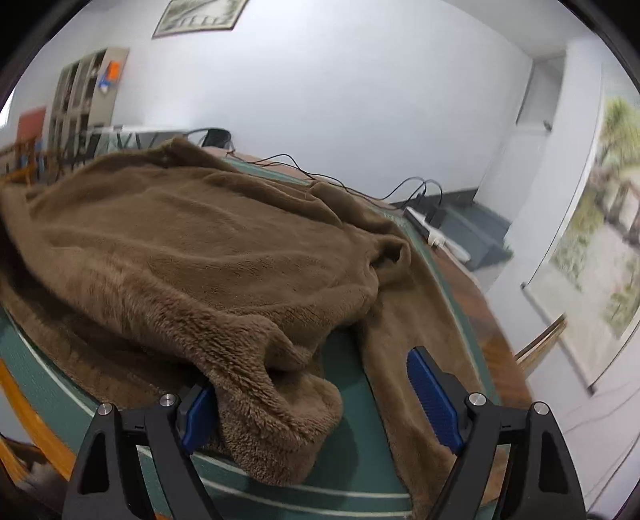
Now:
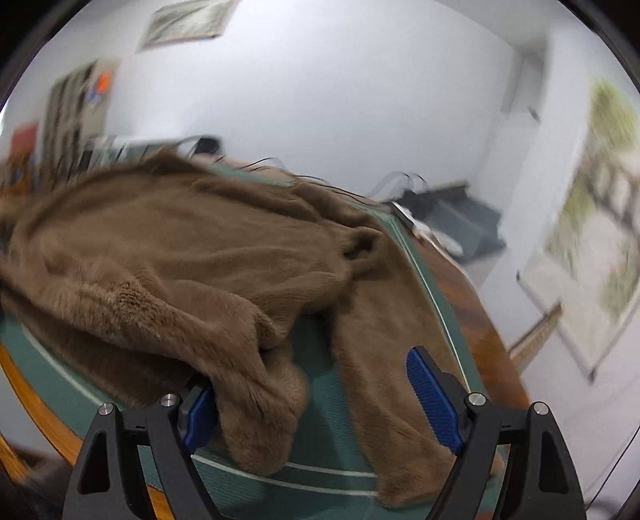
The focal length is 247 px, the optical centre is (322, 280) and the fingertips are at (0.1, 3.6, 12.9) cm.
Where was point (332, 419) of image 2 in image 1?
[366, 442]
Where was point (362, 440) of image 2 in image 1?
[398, 463]
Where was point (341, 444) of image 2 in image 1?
[374, 467]
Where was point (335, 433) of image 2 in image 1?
[368, 456]
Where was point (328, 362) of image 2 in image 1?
[363, 382]
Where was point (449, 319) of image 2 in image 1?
[468, 332]
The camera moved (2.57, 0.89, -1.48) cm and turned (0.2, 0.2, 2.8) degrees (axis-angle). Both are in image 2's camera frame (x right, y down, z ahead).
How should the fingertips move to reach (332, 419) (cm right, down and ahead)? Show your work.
In image 1: (366, 442)
Lens distortion: too large to triangulate
Depth by eye ≈ 15.4 cm
Right of the camera ≈ 0.7 cm
Down from the camera ≈ 9.8 cm
Offset = (right, down, depth) − fingertips = (0.7, 9.8, 15.4) − (0.1, 3.6, 12.9) = (0.6, 6.2, 2.5) cm
If I closed now, would that point be between the fingertips? no
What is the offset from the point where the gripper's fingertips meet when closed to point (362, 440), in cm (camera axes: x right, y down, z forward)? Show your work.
In image 1: (398, 463)
Lens distortion: too large to triangulate
Depth by eye ≈ 14.4 cm
Right of the camera ≈ 2.8 cm
Down from the camera ≈ 11.2 cm
Offset = (right, down, depth) − fingertips = (2.8, 11.2, 14.4) − (0.1, 3.6, 12.9) = (2.7, 7.6, 1.5) cm
If I closed now, would that point be between the fingertips? no
